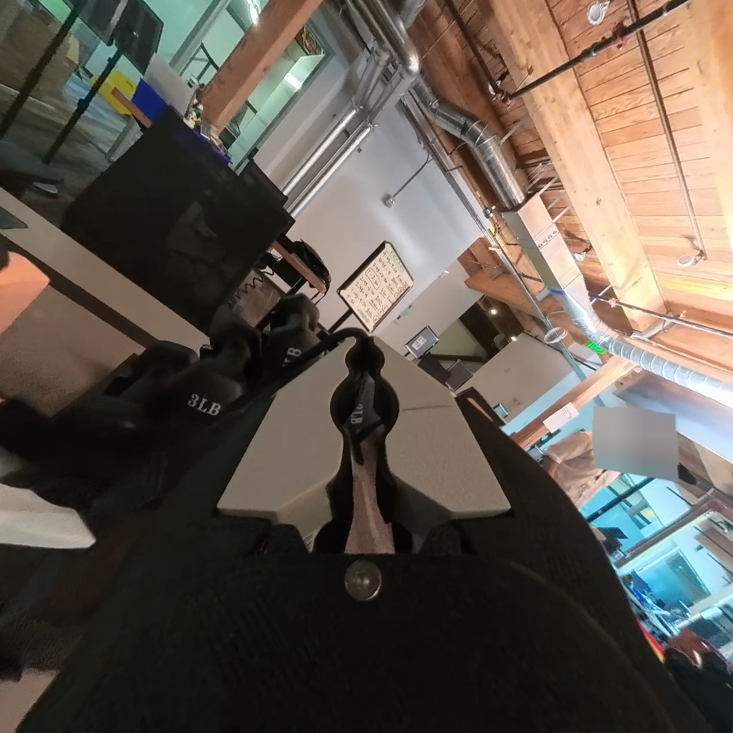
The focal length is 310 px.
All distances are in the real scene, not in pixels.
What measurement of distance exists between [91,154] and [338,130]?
8.515 ft

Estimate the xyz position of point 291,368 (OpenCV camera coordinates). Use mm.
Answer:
(-68, 2, 276)

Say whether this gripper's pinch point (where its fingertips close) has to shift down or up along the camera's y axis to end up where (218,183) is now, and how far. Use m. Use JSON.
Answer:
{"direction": "up", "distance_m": 0.569}

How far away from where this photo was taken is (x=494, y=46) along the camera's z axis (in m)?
2.947

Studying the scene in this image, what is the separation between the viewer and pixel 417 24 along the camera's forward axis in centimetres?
309.4

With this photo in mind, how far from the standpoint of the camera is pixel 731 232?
2.128m

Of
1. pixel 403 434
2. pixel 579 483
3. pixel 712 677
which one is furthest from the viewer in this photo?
pixel 579 483

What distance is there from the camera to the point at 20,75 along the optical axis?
2639 mm

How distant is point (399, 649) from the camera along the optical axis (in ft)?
0.141

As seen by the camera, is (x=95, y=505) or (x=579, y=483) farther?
(x=579, y=483)

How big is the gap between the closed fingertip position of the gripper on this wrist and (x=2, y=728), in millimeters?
341

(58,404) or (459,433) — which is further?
(58,404)

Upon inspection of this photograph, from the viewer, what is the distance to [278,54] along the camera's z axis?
7.233 feet

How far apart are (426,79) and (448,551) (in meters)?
4.101

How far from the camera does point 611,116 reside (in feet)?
8.415

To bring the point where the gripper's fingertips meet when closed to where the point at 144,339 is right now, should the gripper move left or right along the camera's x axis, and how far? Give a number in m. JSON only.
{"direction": "left", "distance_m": 0.405}

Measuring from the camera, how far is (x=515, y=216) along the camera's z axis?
3.226 m

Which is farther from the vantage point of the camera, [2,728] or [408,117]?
[408,117]

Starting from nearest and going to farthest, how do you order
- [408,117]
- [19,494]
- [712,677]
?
[19,494], [712,677], [408,117]

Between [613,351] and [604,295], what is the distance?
0.771 meters

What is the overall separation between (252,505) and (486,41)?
14.634 ft

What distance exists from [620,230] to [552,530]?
4305 millimetres

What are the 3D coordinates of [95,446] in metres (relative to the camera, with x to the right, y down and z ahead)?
(-0.202, 0.060, 0.229)

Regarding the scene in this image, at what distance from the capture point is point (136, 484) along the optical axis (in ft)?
0.714

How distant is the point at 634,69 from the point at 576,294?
2029 mm

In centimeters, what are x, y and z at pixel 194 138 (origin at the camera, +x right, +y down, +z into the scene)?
(-52.0, -68.7, 92.8)

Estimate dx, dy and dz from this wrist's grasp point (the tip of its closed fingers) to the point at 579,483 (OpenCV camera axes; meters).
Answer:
(1.559, 0.872, 2.095)
